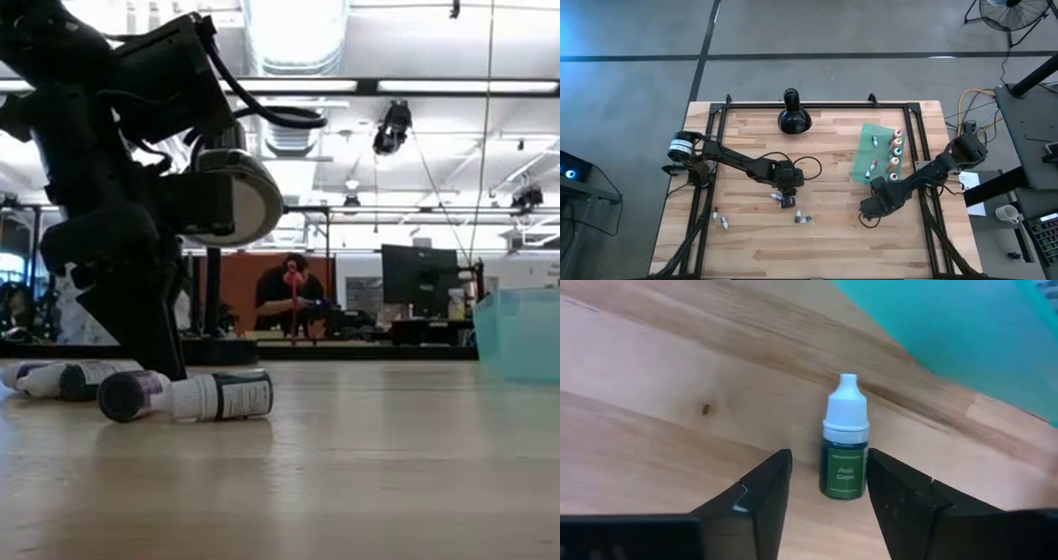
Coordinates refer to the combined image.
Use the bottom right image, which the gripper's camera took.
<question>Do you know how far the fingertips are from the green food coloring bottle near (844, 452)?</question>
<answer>~1.8 cm</answer>
